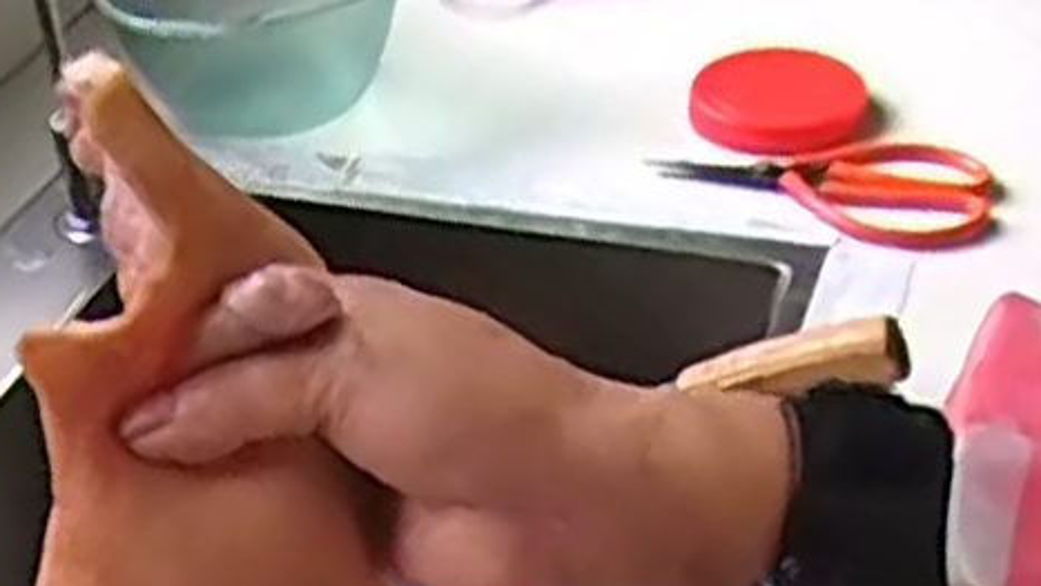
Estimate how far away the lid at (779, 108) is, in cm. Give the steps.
Edges: (687, 107), (872, 106)
True size parallel to the image plane ~ 9.5 cm
Size in the image = sqrt((872 - 687)**2 + (107 - 106)**2) = 185 px
Focal length ~ 1550 px
Depth = focal length * true size / size in the image = 1550 * 9.5 / 185 = 79.6 cm
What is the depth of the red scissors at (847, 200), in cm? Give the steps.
Edges: (662, 176), (996, 176)
True size parallel to the image plane ~ 16.0 cm
Size in the image = 996 - 662 = 334 px
Depth = focal length * true size / size in the image = 1550 * 16.0 / 334 = 74.3 cm
